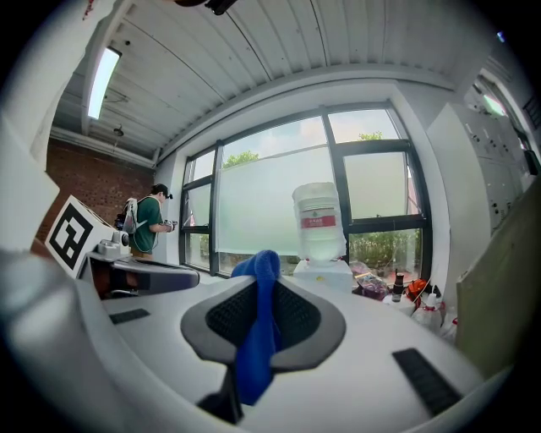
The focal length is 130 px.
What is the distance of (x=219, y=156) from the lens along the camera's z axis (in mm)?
1970

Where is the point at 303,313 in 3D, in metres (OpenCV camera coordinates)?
(0.021, 0.061, 0.066)

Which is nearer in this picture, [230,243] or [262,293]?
[262,293]

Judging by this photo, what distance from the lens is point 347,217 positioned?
1.103m

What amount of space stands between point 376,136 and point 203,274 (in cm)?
296.9

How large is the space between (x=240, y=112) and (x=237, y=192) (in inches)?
44.74

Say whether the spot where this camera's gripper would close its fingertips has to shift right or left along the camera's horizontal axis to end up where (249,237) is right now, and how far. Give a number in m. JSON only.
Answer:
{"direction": "left", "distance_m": 0.245}

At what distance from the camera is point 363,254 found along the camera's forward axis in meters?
1.186

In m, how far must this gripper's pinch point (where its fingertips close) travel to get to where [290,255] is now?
1.427

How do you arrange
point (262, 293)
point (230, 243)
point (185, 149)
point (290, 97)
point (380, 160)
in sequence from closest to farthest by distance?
point (262, 293)
point (380, 160)
point (290, 97)
point (230, 243)
point (185, 149)

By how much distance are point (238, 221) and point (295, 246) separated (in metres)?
0.826

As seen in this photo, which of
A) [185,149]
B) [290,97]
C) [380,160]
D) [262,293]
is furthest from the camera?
[185,149]

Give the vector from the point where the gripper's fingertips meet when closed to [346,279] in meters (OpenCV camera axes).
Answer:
(0.380, 0.266, 0.420)

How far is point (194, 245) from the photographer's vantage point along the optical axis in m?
2.125

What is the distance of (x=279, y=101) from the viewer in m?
1.274

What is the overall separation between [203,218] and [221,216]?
46.1 centimetres

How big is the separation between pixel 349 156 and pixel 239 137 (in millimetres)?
1631

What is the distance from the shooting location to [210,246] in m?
1.762

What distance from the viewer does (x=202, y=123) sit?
167.0 centimetres

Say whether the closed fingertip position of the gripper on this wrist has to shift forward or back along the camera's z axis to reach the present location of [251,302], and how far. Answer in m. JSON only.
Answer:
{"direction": "back", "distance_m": 0.018}

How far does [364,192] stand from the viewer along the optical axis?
1125 millimetres

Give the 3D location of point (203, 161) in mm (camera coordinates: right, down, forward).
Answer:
(-1306, -1029, 2269)

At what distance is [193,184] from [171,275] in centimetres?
252.1

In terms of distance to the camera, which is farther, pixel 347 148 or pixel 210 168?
pixel 210 168

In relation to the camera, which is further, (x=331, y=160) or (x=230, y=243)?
(x=230, y=243)

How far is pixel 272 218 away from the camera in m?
1.510

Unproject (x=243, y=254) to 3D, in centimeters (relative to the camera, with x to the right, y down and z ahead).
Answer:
(-35.3, 54.3, 165.8)
